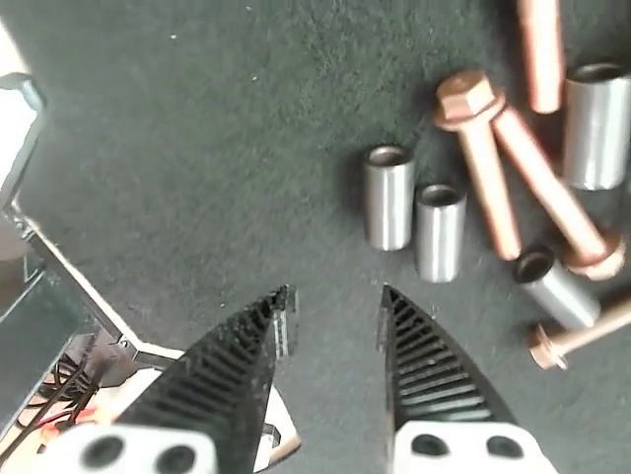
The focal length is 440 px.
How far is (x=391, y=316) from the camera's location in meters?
0.116

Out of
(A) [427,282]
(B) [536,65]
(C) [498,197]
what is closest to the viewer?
(B) [536,65]

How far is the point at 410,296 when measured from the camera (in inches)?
7.91

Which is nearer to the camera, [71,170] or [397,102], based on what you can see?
[397,102]

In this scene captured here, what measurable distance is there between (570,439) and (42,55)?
1.030 feet

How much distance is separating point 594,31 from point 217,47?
0.114 meters

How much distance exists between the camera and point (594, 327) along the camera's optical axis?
18.6cm

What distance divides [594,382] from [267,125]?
0.662 feet

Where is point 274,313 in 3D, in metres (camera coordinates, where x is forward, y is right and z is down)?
(0.117, -0.014, 0.020)

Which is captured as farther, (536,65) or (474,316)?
(474,316)

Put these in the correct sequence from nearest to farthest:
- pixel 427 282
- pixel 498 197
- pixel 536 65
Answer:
1. pixel 536 65
2. pixel 498 197
3. pixel 427 282

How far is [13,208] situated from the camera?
194mm

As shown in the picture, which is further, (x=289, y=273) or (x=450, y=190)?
(x=289, y=273)

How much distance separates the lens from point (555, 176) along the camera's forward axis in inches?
5.97

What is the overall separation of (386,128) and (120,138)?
3.89 inches

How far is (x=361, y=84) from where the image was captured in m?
0.146

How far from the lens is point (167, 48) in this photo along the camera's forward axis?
0.146 metres

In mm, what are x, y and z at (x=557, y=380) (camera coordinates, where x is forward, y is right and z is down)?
(225, 116, 72)

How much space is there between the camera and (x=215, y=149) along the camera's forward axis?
16.6 cm

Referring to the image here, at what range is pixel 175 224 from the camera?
0.624 feet

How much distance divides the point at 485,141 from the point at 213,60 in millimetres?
92

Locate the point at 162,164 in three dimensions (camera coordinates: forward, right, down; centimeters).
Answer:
(17.2, -6.3, -2.8)

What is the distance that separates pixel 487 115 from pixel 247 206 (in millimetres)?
96
